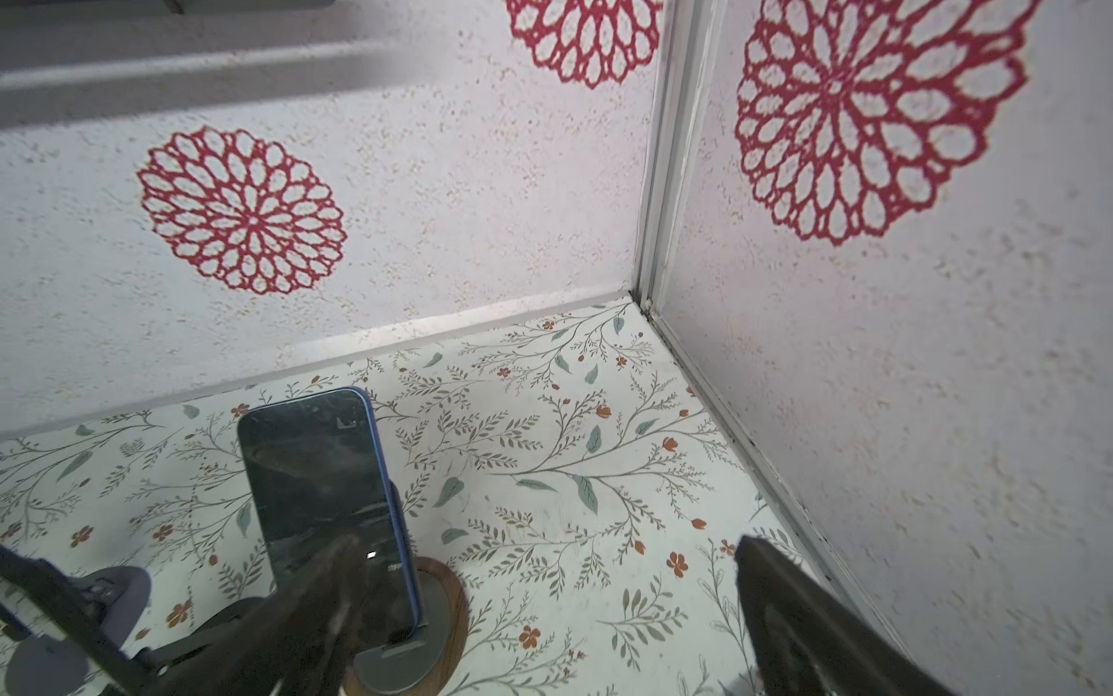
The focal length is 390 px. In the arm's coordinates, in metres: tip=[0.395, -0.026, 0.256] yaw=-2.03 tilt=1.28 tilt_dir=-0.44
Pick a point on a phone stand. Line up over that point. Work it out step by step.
Phone stand: pixel (415, 665)
Spot straight below the gripper: below the picture
Offset right in the picture ≈ -0.114 m
Offset up in the picture ≈ 0.020 m
Picture right, in the arm's axes = (cos(yaw), sin(yaw)) = (cos(-2.03), sin(-2.03)) = (-0.443, -0.896)
Picture up, in the arm's axes = (-sin(yaw), cos(yaw)) = (0.896, -0.443)
Move = offset right * picture right + offset up * picture up = -0.114 * (-0.443, -0.896) + 0.020 * (0.896, -0.443) = (0.068, 0.093) m
Target = tip + move = (0.395, -0.026) + (0.068, 0.093) = (0.463, 0.067) m
Distance to move = sqrt(0.068^2 + 0.093^2) = 0.115 m
Lined up to begin with (within 0.02 m)? 0.115 >= 0.02, so no
